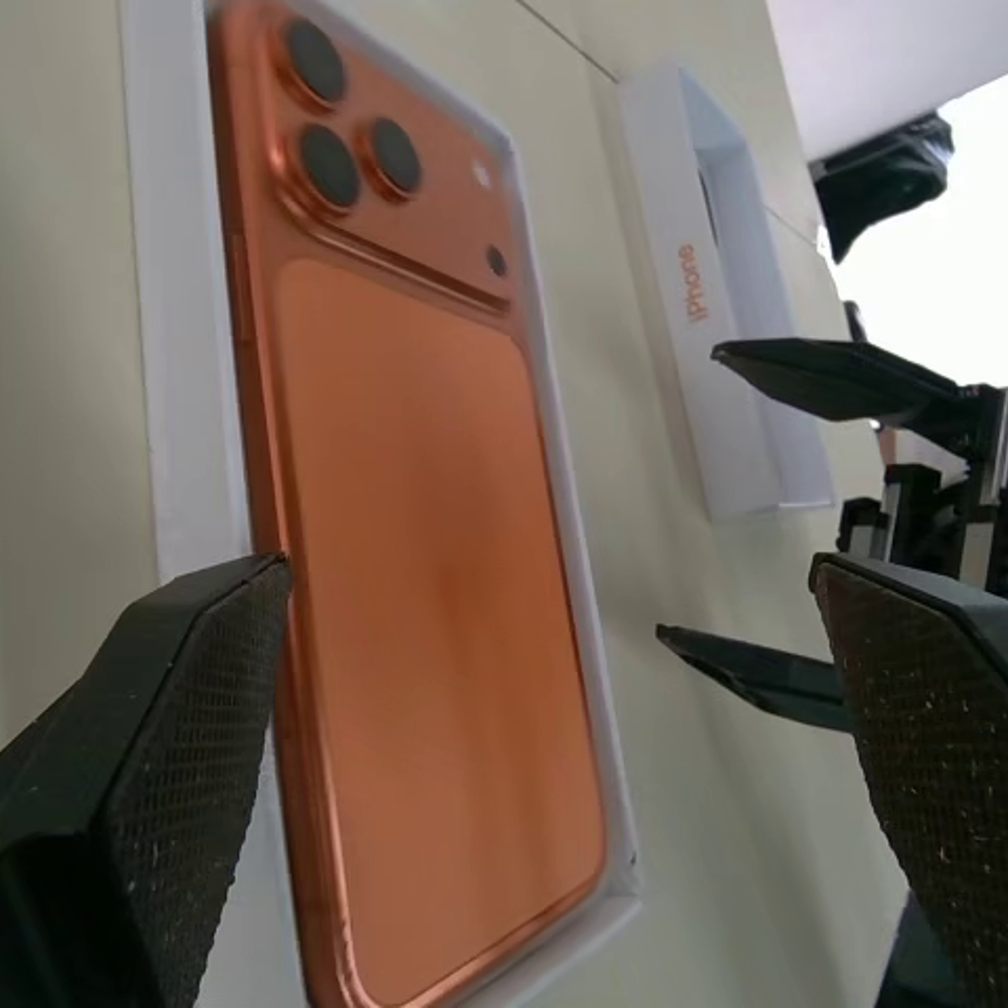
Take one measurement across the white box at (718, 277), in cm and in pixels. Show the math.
Actual span ≈ 18.7 cm
Endpoints: (669, 66), (773, 509)
Span in the image = √((773 − 669)² + (509 − 66)²) = 455 px
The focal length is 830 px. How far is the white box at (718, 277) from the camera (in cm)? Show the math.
Distance from the camera = focal length × actual span ÷ span in the image = 830 × 18.7 ÷ 455 = 34.1 cm
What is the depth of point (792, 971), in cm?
28.8
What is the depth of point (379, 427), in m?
0.139
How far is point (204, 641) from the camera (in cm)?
7.5
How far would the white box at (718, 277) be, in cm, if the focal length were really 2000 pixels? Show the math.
Distance from the camera = focal length × actual span ÷ span in the image = 2000 × 18.7 ÷ 455 = 82.2 cm
